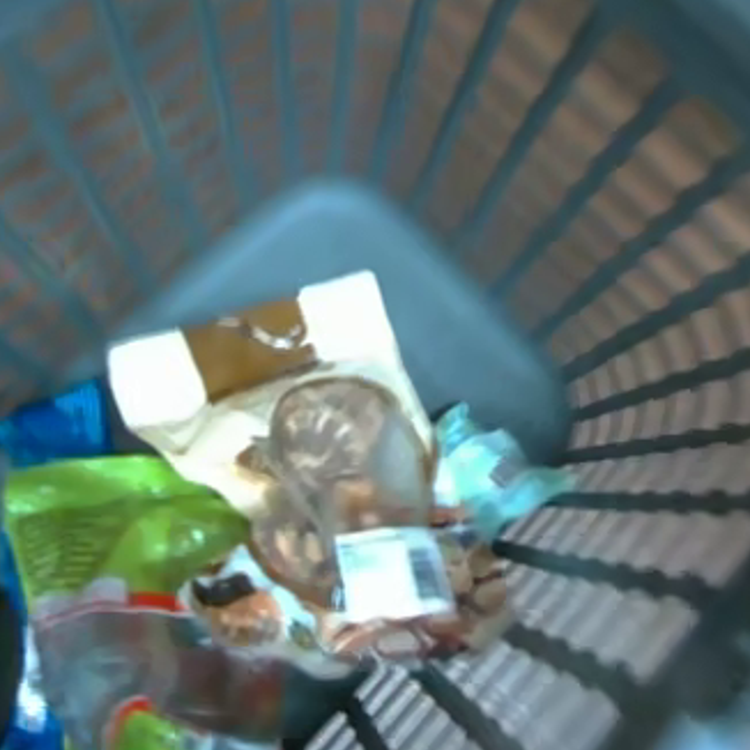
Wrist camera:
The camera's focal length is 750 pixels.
Sideways distance, fingertips to the green bag at pixel (109, 532)?
1) 13.8 centimetres to the left 2) 13.8 centimetres to the right

1) 13.8 centimetres to the left

what's the forward distance to the white label at pixel (392, 569) from the fingertips along the tool axis
1) 10.6 centimetres 2) 18.5 centimetres

2) 18.5 centimetres

my fingertips and the white-and-brown carton at pixel (247, 362), less than 40 centimetres apart?
1) Yes 2) No

1) Yes

Give the along-axis distance from the fingertip plane to the green bag at pixel (109, 532).
1) 21.3 centimetres 2) 8.4 centimetres 3) 13.4 centimetres

1) 21.3 centimetres

